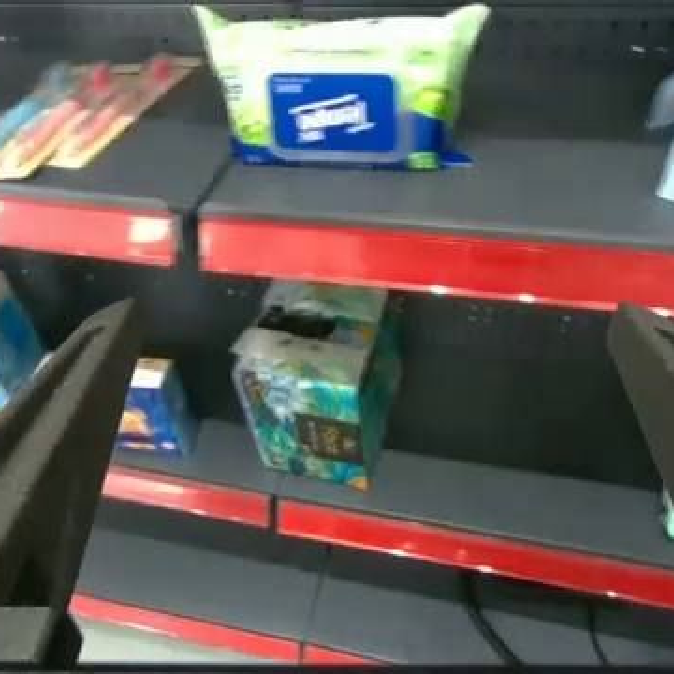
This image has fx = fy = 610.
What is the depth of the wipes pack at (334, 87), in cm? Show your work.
Physical size ≈ 17.0 cm
Edges: (224, 88), (460, 87)
Size in the image = √((460 − 224)² + (88 − 87)²) = 236 px
Distance = focal length × physical size / size in the image = 610 × 17.0 / 236 = 43.9 cm
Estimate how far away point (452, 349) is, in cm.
80.8
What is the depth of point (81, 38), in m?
0.674
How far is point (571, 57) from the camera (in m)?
0.574
